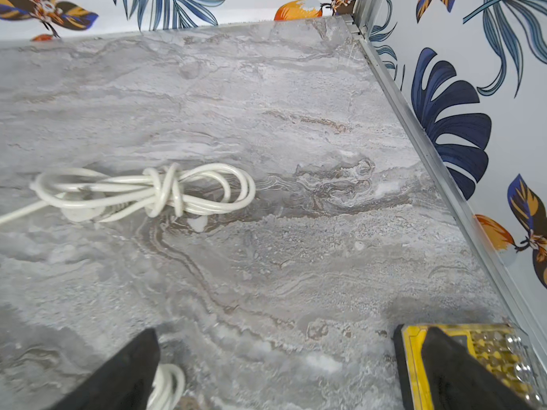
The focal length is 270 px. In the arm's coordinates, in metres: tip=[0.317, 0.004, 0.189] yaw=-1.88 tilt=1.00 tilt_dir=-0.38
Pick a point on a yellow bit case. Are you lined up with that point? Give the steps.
Yellow bit case: pixel (493, 355)
Where the gripper would land if lowered vertically: (275, 355)
Error right in the picture ≈ 0.188 m
Error up in the picture ≈ 0.001 m
Picture right, in the arm's axes = (cos(yaw), sin(yaw)) = (cos(-1.88), sin(-1.88)) = (-0.304, -0.953)
Picture up, in the arm's axes = (-sin(yaw), cos(yaw)) = (0.953, -0.304)
Move = error right × picture right + error up × picture up = 0.188 × (-0.304, -0.953) + 0.001 × (0.953, -0.304) = (-0.056, -0.179) m
New position = tip + move = (0.317, 0.004) + (-0.056, -0.179) = (0.261, -0.175) m
Distance to move = √((-0.056)² + (-0.179)²) = 0.188 m
Lined up (within 0.02 m)? 0.188 ≥ 0.02, so no
